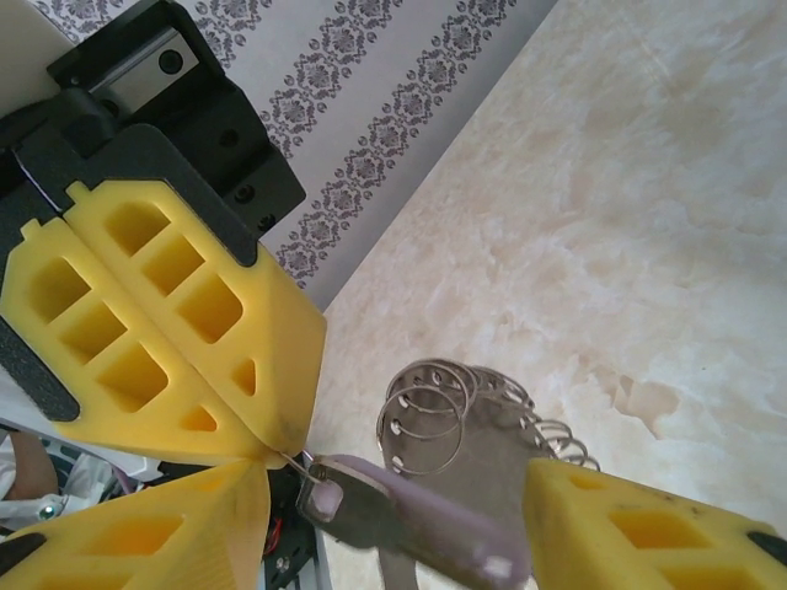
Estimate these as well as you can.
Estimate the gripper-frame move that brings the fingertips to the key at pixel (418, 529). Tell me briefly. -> That's 0.4 centimetres to the right, 0.8 centimetres down and 0.4 centimetres back.
